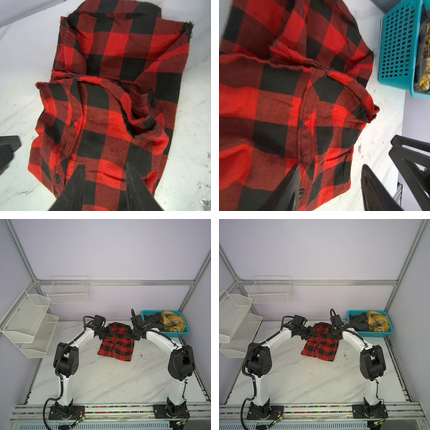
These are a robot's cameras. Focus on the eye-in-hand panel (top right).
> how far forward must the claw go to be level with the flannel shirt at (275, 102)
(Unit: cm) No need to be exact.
7 cm
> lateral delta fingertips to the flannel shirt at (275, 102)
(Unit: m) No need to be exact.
left by 0.07 m
